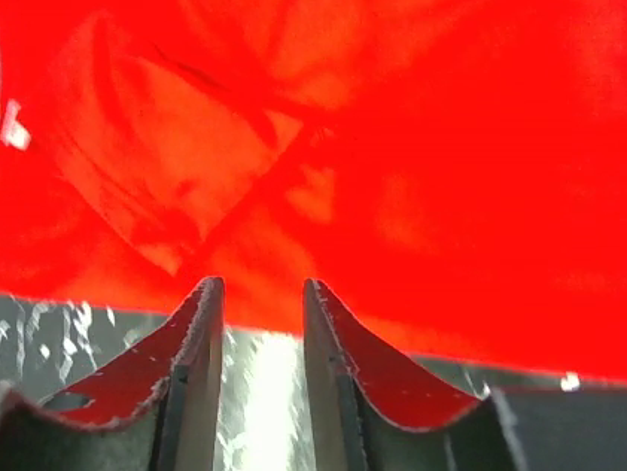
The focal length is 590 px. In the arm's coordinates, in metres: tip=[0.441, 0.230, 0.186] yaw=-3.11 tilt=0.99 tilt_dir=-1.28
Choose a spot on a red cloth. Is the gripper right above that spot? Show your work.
Red cloth: at (472, 130)
Going straight down, the gripper lands at: (381, 277)
Gap right in the picture ≈ 0.046 m
Gap up in the picture ≈ 0.072 m
Picture right, in the arm's axes = (cos(yaw), sin(yaw)) = (cos(-3.11), sin(-3.11)) = (-1.000, -0.032)
Picture up, in the arm's axes = (-sin(yaw), cos(yaw)) = (0.032, -1.000)
Move = gap right · picture right + gap up · picture up = 0.046 · (-1.000, -0.032) + 0.072 · (0.032, -1.000) = (-0.044, -0.073) m
New position = tip + move = (0.441, 0.230) + (-0.044, -0.073) = (0.397, 0.157) m
Distance to move = √((-0.044)² + (-0.073)²) = 0.085 m
Lined up (within 0.02 m)? 0.085 ≥ 0.02, so no
